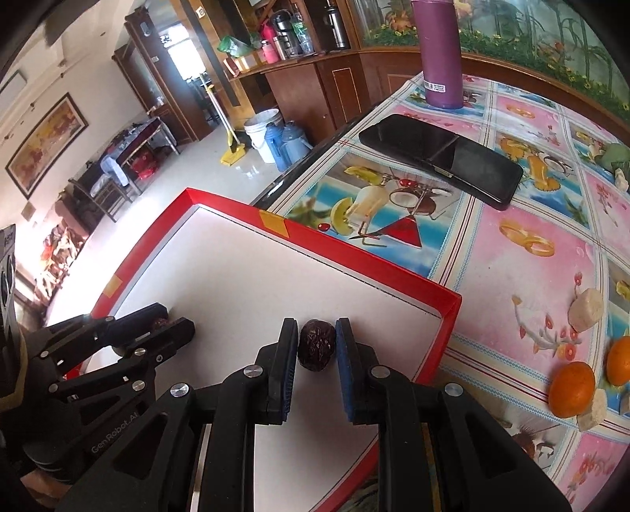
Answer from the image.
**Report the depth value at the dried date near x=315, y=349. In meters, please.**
0.112

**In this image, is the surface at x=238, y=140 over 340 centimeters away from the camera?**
no

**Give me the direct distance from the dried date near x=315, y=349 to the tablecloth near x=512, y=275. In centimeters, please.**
13.8

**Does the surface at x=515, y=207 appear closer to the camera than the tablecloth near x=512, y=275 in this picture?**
no

